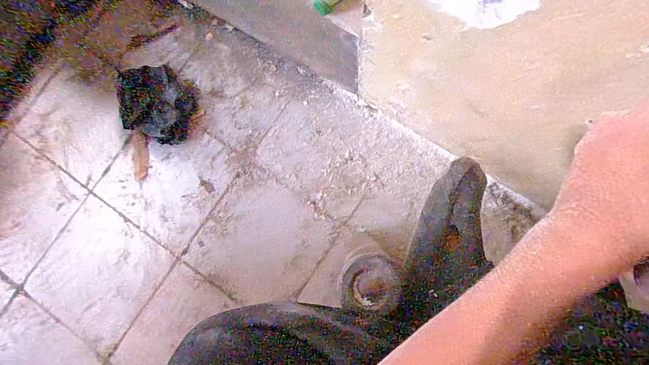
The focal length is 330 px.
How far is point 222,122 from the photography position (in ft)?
2.98

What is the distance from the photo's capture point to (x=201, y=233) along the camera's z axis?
0.87 metres

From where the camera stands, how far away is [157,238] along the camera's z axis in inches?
34.94

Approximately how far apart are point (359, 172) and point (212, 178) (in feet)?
1.28

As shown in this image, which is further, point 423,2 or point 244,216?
point 244,216

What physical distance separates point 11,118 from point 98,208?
0.52m

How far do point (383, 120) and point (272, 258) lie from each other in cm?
45.4

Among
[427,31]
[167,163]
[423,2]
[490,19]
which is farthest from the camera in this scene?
[167,163]

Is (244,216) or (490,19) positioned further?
(244,216)

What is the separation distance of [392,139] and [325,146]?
0.564 feet

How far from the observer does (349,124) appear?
85.9 cm

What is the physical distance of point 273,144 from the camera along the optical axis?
0.88m

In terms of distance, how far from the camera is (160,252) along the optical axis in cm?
98.4

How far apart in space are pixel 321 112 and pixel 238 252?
1.402ft

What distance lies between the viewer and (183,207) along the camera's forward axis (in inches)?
34.40

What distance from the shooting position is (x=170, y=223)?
2.905 feet

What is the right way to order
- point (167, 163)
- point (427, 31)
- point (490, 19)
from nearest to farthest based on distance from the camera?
1. point (490, 19)
2. point (427, 31)
3. point (167, 163)

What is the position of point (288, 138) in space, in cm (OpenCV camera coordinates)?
(-9.6, -11.7, 87.1)

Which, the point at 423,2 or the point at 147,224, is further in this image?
the point at 147,224

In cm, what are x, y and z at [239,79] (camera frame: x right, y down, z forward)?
(-23.8, -28.7, 91.8)

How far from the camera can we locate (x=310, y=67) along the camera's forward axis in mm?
888

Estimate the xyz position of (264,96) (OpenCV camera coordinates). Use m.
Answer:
(-0.164, -0.236, 0.898)

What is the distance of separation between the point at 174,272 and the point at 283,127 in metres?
0.48
